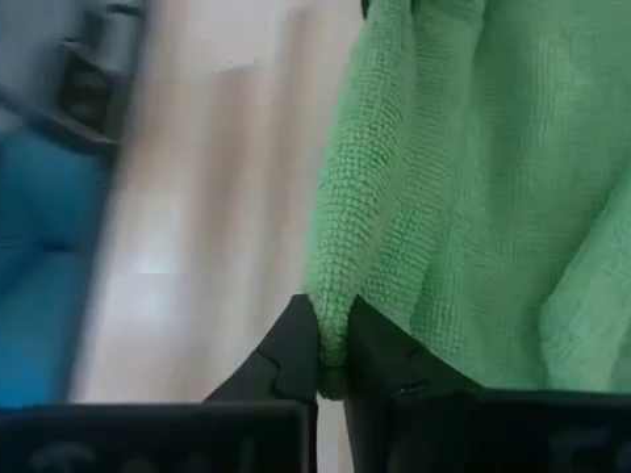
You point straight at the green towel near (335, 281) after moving 0.2 cm right and 1.3 cm up.
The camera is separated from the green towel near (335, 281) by 9.5 cm.
